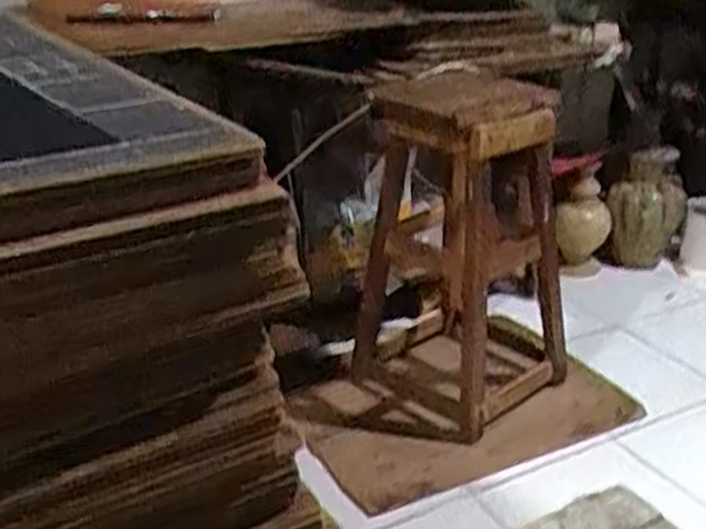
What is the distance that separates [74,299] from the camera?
0.565m

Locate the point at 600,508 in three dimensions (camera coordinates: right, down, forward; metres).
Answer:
(0.154, 0.153, 0.527)

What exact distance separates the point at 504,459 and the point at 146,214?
1.364 meters

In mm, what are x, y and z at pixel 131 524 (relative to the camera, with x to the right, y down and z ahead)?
(-160, 187, 624)

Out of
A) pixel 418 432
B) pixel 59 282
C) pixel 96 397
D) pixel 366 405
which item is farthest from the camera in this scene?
pixel 366 405

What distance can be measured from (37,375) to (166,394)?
3.87 inches

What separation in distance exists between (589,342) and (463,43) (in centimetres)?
85.9

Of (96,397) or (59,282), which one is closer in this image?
(59,282)

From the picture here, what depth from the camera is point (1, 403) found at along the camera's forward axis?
56.6 centimetres

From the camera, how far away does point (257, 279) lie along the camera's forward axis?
63.0cm

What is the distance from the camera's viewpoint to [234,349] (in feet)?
2.164

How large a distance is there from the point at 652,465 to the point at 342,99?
102.8cm

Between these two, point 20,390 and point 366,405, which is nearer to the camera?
point 20,390

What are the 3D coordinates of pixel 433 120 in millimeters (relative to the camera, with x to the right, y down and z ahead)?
(169, -304, 1789)

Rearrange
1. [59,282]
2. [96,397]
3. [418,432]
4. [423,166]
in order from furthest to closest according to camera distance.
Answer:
[423,166], [418,432], [96,397], [59,282]

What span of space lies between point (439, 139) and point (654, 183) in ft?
3.117

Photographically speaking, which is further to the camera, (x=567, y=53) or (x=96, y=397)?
(x=567, y=53)

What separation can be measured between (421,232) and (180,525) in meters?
1.449

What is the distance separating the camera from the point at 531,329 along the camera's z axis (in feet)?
7.328

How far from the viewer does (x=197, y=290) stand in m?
0.611

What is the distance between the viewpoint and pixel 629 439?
184.8cm

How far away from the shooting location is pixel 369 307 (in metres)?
2.109

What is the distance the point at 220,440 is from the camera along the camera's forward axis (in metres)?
0.654
